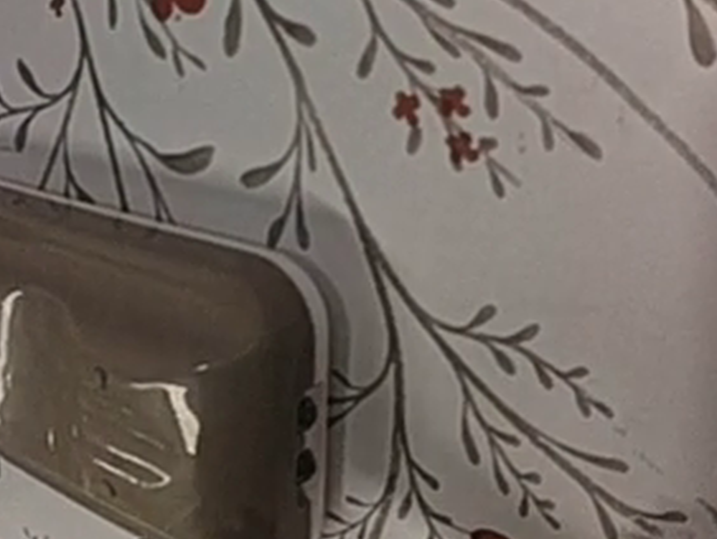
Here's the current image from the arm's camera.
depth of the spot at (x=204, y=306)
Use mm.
The spot at (x=204, y=306) has a depth from the camera of 105 millimetres.
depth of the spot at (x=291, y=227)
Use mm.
The spot at (x=291, y=227) has a depth from the camera of 117 millimetres.
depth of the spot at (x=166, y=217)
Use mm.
The spot at (x=166, y=217) has a depth from the camera of 129 millimetres.
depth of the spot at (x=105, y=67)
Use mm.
The spot at (x=105, y=67) has a depth from the camera of 129 millimetres.
